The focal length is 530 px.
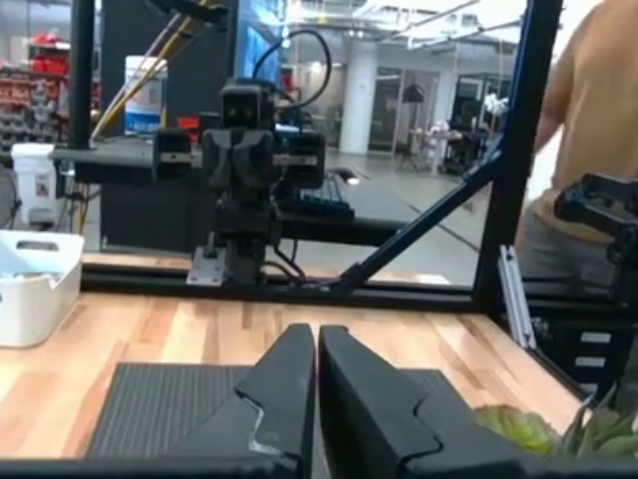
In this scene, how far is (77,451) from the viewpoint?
34.5cm

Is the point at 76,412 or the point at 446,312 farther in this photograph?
the point at 446,312

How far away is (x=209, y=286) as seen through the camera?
61.8 cm

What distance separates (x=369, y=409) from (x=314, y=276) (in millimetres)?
622

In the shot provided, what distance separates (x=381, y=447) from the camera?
0.211ft

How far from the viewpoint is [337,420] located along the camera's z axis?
8.5cm

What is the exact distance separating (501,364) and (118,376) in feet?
1.203

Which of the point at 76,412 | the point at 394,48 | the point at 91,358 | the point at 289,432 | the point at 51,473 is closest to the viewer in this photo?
the point at 51,473

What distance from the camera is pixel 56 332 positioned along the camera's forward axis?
0.480 meters

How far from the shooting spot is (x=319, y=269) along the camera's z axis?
713mm

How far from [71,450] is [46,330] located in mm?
160

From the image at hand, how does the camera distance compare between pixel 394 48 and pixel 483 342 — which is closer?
pixel 483 342

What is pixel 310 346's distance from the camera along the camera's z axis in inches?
3.65

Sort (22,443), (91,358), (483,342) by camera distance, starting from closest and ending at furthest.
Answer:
(22,443) → (91,358) → (483,342)

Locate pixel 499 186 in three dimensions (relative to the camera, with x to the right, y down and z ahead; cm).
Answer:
(24.0, -7.1, 74.1)

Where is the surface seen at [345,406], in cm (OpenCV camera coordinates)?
(0.4, 2.5, 7.9)

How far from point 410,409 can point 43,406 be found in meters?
0.398

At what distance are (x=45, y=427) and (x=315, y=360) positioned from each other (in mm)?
356

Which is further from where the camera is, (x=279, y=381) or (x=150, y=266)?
(x=150, y=266)

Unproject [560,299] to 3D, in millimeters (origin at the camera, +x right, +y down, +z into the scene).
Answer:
(356, 90, 824)

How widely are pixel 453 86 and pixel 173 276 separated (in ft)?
10.472

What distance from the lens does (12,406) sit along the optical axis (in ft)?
1.239

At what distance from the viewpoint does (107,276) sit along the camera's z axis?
60.5 cm
